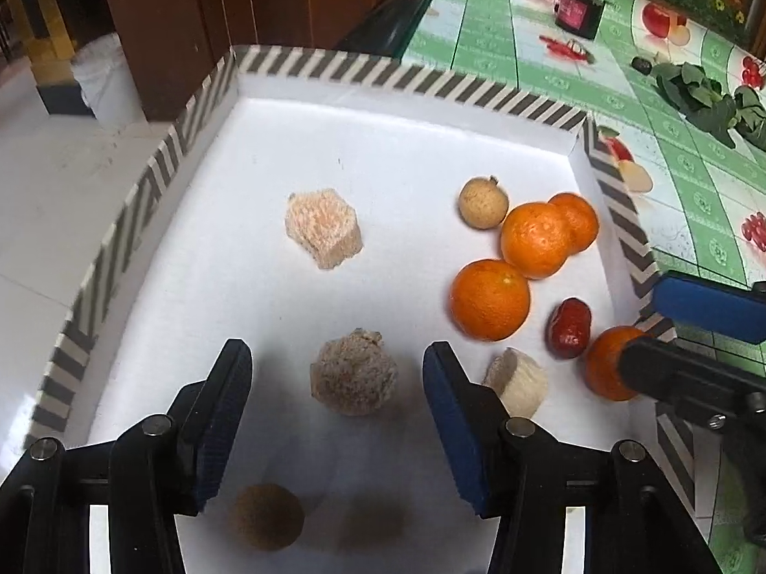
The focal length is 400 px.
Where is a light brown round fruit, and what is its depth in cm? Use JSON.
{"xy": [482, 199], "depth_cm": 17.0}
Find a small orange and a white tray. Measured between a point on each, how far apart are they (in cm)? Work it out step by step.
Small orange: at (489, 296), depth ≈ 13.6 cm
White tray: at (385, 562), depth ≈ 10.3 cm
Gap in the image plane ≈ 9.5 cm
Depth gap = 13.6 - 10.3 = 3.3 cm
Straight-line distance = sqrt(gap in the image plane^2 + depth gap^2) = sqrt(9.5^2 + 3.3^2) = 10.1 cm
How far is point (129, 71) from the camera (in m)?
1.369
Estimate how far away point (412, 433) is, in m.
0.130
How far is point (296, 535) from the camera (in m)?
0.100
